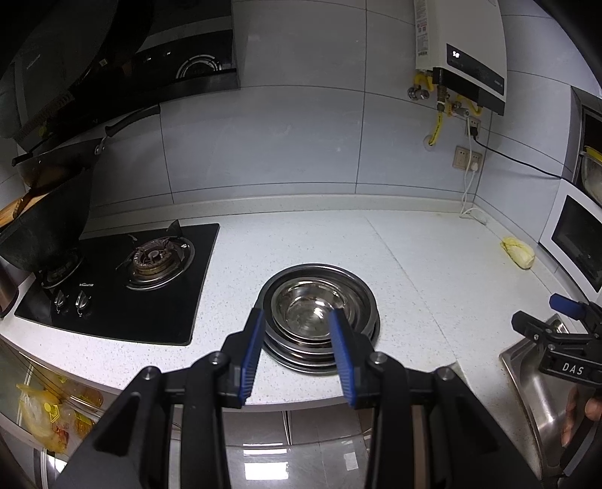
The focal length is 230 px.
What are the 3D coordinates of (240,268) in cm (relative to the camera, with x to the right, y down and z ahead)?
(-12.6, 3.3, 49.0)

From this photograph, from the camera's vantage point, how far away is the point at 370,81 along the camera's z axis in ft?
1.663

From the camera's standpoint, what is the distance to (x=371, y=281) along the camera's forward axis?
46.2 cm

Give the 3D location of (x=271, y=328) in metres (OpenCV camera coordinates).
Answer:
(-0.037, 0.104, 0.305)

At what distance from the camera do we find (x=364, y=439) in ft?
2.410

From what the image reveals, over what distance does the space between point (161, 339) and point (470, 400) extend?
1.335ft

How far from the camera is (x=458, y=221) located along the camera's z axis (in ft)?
2.354

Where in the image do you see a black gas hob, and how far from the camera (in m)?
[123,286], 0.411 m

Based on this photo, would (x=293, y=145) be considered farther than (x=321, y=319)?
Yes

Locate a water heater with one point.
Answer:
(462, 56)

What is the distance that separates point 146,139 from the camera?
20.41 inches

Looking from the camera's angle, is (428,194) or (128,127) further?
(428,194)

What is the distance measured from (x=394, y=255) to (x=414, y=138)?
41.4cm

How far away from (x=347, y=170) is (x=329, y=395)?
0.614 meters

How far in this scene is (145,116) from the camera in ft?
1.351

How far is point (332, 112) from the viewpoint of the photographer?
0.561 meters

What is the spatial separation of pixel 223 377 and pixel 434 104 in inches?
33.69

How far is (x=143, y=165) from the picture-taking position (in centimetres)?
56.3

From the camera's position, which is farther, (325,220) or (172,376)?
(325,220)
